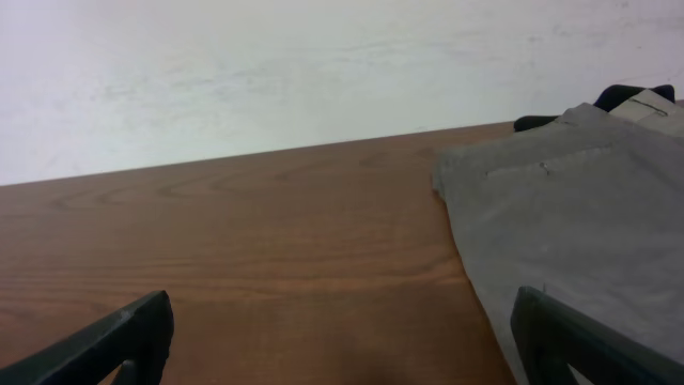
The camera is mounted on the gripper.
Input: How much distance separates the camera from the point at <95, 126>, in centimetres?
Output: About 61.4 centimetres
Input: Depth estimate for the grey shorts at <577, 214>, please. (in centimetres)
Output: About 31.2 centimetres
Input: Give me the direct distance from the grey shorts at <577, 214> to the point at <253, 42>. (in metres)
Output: About 0.483 metres
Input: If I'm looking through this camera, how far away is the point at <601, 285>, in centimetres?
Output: About 25.2 centimetres
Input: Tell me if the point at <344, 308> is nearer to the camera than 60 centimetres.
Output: Yes
